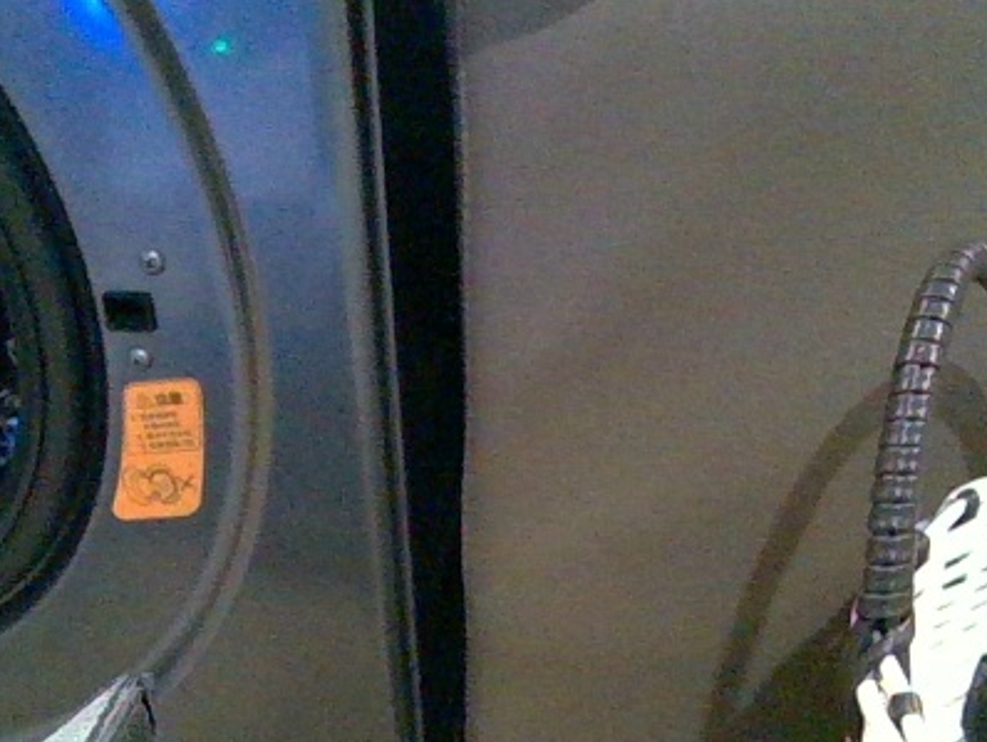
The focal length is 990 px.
Q1. Planning a pinch grasp on the yellow sticker: how wide is it? (Unit: centimeters)
A1. 3.3 centimetres

Q2. How far away does the yellow sticker sit from the point where this was shot? (Unit: centimeters)
A2. 38.4 centimetres

